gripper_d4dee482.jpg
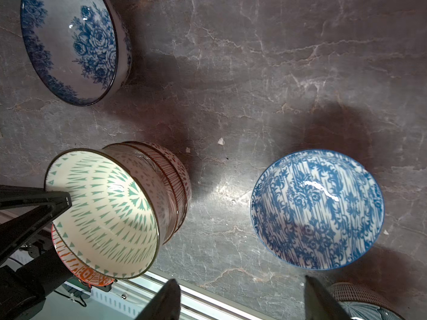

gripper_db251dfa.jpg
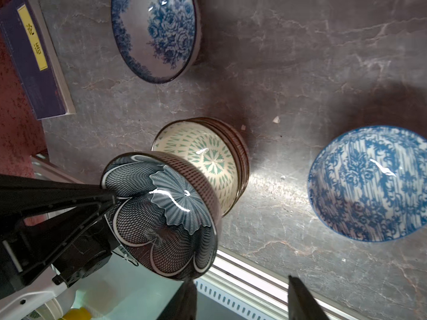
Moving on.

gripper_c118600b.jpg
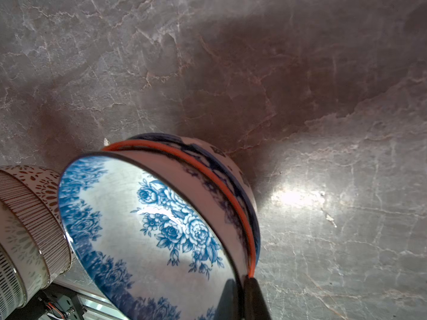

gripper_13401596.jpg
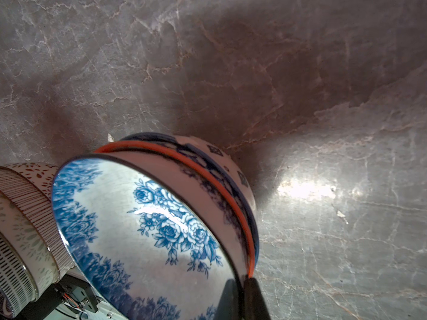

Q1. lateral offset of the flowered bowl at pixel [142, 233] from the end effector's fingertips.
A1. Close to 74 mm to the left.

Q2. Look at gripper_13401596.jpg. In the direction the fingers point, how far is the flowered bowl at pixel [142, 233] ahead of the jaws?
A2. Roughly 56 mm ahead of the tips.

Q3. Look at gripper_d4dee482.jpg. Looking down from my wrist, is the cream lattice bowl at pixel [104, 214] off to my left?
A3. Yep.

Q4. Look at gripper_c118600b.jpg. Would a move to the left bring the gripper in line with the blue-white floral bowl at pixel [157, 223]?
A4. Yep.

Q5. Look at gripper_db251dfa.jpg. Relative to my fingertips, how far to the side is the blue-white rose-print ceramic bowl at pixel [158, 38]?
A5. 113 mm to the left.

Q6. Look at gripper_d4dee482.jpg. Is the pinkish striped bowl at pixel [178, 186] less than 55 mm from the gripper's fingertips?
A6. Nope.

